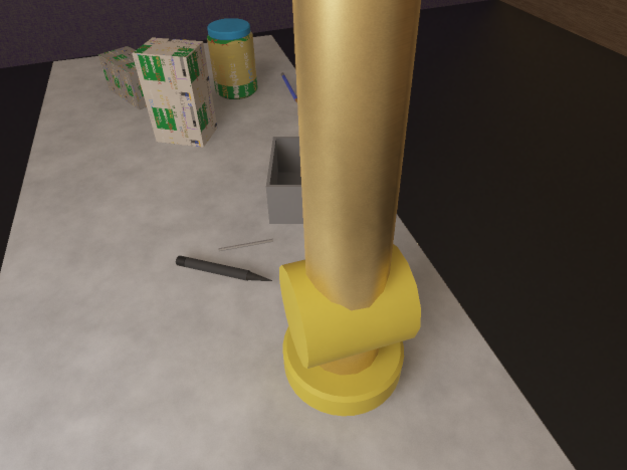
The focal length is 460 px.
- Between the marker seen at (218, 269) and the box seen at (177, 90), which is nearer the lens?
- the marker
- The surface at (301, 368): more than 1 m from the lens or not? Return a boolean.
- false
- How far is the surface at (370, 335) from where the picture was taken?
- 0.387 m
- Compute the depth of the surface at (357, 2) in camera coordinates.
- 0.227 m
- Give the 3D distance separating the surface at (384, 399) and the marker seen at (218, 269).
- 0.256 m
- What's the camera depth reading for the jar seen at (232, 58)?
- 0.876 m
